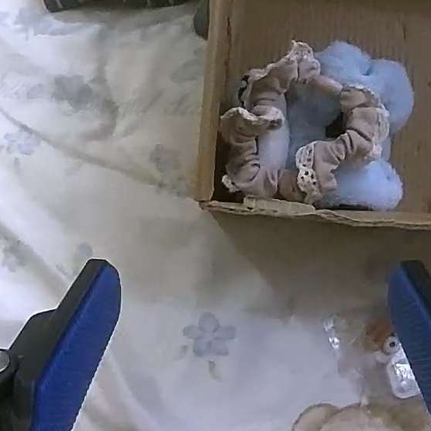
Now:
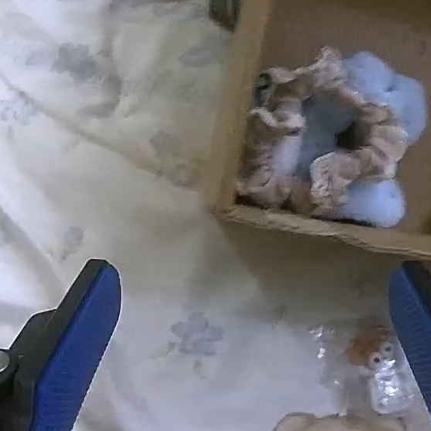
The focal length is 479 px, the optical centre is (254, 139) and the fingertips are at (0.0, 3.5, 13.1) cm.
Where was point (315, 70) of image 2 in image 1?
[286, 63]
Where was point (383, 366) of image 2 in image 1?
[399, 350]
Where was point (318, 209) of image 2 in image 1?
[308, 197]
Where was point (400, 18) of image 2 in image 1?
[381, 5]
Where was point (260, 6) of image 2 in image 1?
[213, 9]
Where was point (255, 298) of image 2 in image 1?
[263, 295]
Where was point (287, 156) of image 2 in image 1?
[274, 151]
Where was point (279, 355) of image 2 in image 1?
[293, 349]
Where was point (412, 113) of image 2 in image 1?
[396, 93]
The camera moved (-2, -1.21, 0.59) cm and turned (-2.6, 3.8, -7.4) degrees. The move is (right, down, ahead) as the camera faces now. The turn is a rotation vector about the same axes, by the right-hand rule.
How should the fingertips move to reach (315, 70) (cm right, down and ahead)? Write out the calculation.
Same point in image 1: (286, 63)
Lens distortion: small
Corrected for the turn = (286, 63) rotated by (2.6, -3.8, 7.4) degrees = (265, 44)
Disparity in x = 265 - 315 = -50 px
Pixels from centre = 265 - 254 = 11 px
Depth = (focal length × move right - pixels from centre × move ahead) / disparity = (479 × (-2) - 11 × 0.59) / (-50) = (-958 - 6.49) / (-50) = -964.49 / (-50) = 19.3 cm
Right of the camera = (x - centre x) × depth / focal length = (315 - 254) × 19.3 / 479 = 2.5 cm
Down from the camera = (y - centre y) × depth / focal length = (70 - 139) × 19.3 / 479 = -2.8 cm
Offset = (right, down, depth) - fingertips = (2.5, -2.8, 19.3) - (0.0, 3.5, 13.1) = (2.5, -6.3, 6.2) cm
If I closed now, would that point be between the fingertips? no
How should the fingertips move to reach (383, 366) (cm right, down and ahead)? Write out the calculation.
Same point in image 1: (399, 350)
Lens distortion: large, but it has little effect on this depth
Corrected for the turn = (399, 350) rotated by (2.6, -3.8, 7.4) degrees = (337, 336)
Disparity in x = 337 - 383 = -46 px
Pixels from centre = 337 - 254 = 83 px
Depth = (focal length × move right - pixels from centre × move ahead) / disparity = (479 × (-2) - 83 × 0.59) / (-46) = (-958 - 48.97) / (-46) = -1006.97 / (-46) = 21.9 cm
Right of the camera ≈ 6.6 cm
Down from the camera ≈ 11.6 cm
Offset = (right, down, depth) - fingertips = (6.6, 11.6, 21.9) - (0.0, 3.5, 13.1) = (6.6, 8.1, 8.8) cm
If I closed now, would that point be between the fingertips? no
